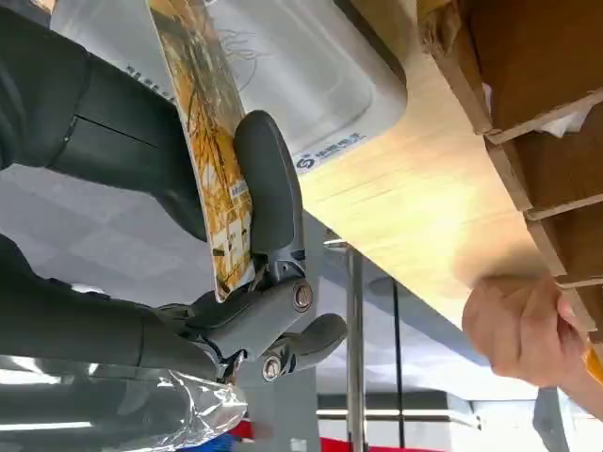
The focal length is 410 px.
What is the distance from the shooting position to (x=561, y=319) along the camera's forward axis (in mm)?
317

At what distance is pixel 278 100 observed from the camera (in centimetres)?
16.4

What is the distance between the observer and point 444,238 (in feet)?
1.015

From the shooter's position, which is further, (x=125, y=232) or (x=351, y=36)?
(x=125, y=232)

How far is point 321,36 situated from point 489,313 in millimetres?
298

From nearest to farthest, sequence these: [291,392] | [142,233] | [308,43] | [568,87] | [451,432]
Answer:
[568,87] < [308,43] < [291,392] < [142,233] < [451,432]

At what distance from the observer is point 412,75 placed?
184 millimetres

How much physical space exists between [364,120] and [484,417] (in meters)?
5.938

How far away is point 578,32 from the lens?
4.10 inches

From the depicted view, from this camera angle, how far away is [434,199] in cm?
26.7

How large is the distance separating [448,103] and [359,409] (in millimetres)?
1347

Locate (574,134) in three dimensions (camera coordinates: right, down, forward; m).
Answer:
(0.077, -0.026, 0.123)

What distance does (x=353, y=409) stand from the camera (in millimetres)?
1373

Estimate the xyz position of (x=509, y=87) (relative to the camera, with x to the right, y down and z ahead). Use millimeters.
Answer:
(52, -35, 108)

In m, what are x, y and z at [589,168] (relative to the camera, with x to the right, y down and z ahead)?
(0.075, -0.015, 0.113)

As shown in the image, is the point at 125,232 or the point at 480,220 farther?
the point at 125,232

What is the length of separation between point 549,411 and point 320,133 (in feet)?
11.540

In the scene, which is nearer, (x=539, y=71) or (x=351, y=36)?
(x=539, y=71)

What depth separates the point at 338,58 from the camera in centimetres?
14.7

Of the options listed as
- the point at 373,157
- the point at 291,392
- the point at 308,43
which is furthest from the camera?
the point at 291,392

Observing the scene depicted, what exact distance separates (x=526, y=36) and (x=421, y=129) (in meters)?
0.099

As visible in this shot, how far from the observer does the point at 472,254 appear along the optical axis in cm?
33.2
